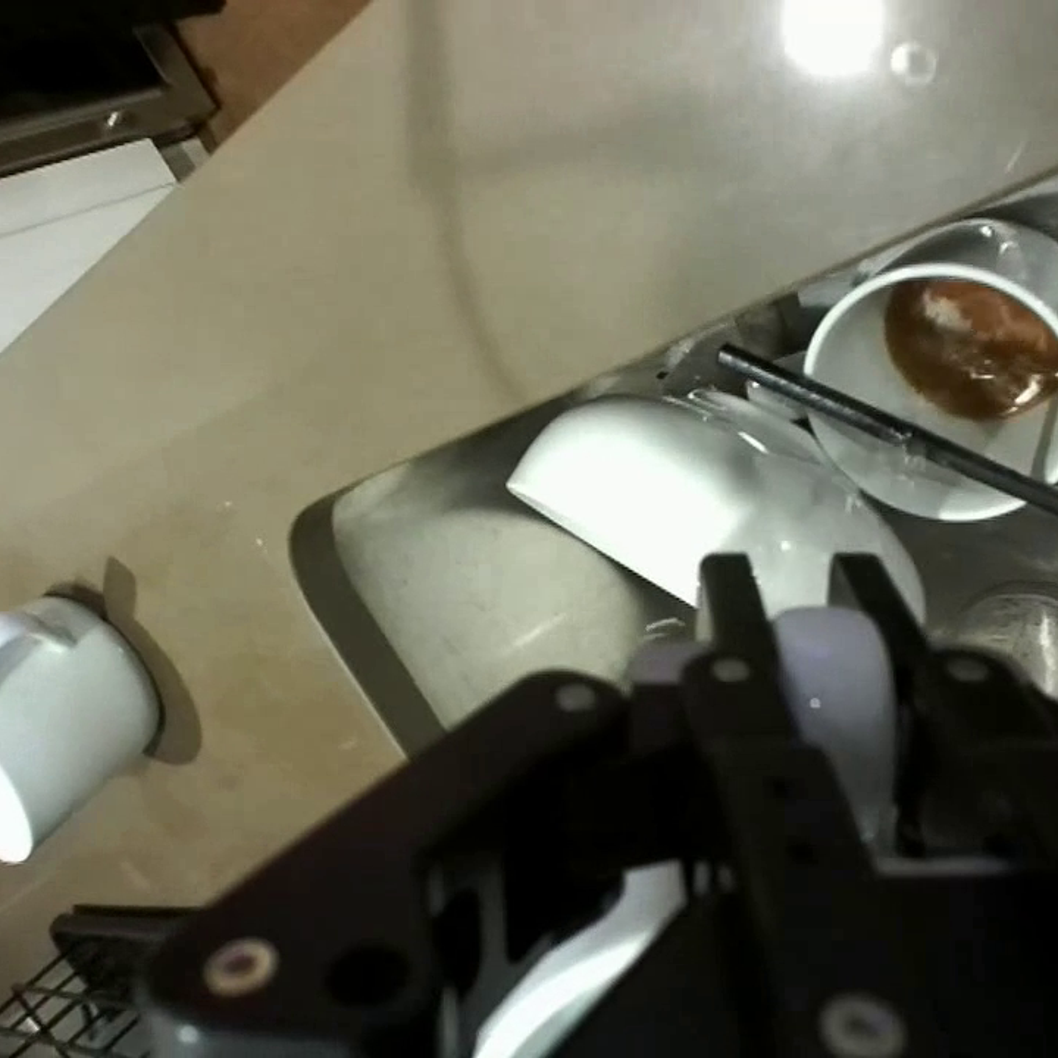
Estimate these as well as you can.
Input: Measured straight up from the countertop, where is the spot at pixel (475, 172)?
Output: Its height is 0.0cm.
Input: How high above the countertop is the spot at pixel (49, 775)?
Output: Its height is 5.6cm.
